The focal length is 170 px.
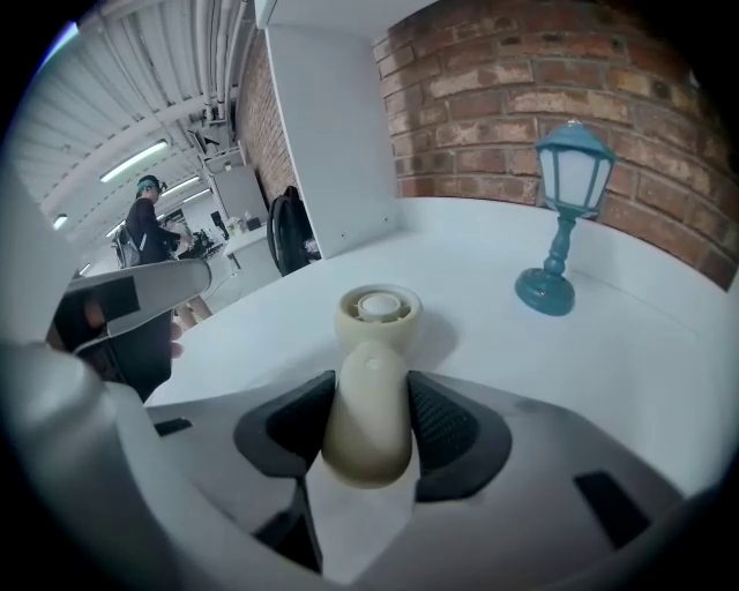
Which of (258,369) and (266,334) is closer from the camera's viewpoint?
(258,369)

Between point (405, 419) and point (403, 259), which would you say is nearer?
point (405, 419)

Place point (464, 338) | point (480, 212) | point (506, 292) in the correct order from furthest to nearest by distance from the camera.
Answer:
point (480, 212) → point (506, 292) → point (464, 338)

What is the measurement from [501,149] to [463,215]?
161mm

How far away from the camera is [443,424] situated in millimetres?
67

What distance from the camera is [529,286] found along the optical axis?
16.2cm

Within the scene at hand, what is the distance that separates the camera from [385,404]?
8.6 centimetres

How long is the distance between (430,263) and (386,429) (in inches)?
9.87

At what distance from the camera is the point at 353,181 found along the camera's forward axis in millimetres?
335

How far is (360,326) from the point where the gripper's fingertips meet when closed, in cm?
3.0

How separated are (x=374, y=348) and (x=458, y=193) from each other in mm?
424

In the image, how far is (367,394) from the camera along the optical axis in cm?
9.0

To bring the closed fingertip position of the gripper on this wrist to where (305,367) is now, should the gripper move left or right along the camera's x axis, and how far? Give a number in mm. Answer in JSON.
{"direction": "left", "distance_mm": 57}

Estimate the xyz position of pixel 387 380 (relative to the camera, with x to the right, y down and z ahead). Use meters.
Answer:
(0.010, 0.054, 0.096)

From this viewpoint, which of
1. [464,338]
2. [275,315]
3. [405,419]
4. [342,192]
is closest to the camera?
[405,419]

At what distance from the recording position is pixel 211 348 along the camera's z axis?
0.199m

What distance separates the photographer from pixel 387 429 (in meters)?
0.077

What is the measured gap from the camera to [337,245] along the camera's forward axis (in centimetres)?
37.2

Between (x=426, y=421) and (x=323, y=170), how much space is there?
381mm

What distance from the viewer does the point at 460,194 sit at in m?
0.363

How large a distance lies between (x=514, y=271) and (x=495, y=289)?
0.061 metres

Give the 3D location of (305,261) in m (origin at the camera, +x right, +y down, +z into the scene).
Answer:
(-0.294, -0.124, 0.759)

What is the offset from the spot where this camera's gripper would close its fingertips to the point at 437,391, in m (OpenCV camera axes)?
(0.039, -0.003, -0.031)

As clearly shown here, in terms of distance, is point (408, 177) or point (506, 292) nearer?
point (506, 292)

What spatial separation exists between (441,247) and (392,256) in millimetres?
100

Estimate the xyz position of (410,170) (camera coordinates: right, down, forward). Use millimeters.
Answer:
(110, -329, 426)

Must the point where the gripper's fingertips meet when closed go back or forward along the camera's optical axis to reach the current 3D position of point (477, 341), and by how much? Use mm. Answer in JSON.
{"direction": "forward", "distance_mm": 40}
